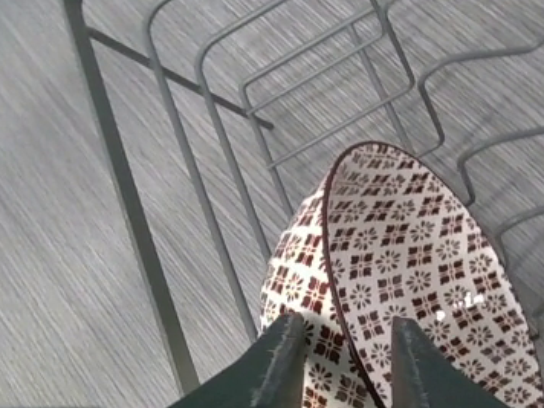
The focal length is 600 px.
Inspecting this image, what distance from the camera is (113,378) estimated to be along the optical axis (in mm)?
321

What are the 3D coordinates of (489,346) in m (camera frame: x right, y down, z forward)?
(0.078, 0.051, 0.202)

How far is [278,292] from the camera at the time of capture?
0.160m

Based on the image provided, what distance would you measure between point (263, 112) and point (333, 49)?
4.8cm

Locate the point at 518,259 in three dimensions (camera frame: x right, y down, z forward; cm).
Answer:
(10.7, 2.3, 24.6)

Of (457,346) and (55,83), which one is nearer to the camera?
(457,346)

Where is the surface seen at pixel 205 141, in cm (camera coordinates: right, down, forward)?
(-3.4, -3.2, 33.0)

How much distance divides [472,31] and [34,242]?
26.6 centimetres

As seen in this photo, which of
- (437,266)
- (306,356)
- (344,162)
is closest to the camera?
(306,356)

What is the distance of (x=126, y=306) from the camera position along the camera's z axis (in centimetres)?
32.8

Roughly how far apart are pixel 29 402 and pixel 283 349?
274mm

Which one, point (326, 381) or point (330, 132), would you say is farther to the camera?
point (330, 132)

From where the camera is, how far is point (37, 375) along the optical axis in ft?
1.122

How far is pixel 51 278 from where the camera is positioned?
0.353m

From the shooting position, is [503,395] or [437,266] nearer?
[503,395]

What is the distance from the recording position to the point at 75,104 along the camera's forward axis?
14.77 inches

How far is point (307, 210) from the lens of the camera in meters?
0.170

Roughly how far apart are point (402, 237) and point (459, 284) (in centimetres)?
2.8

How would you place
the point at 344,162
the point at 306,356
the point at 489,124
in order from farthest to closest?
the point at 489,124 → the point at 344,162 → the point at 306,356

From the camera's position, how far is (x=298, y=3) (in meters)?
0.325

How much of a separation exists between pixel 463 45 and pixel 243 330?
6.82 inches

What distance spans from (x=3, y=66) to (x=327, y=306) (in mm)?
336

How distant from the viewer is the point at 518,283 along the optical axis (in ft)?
0.800
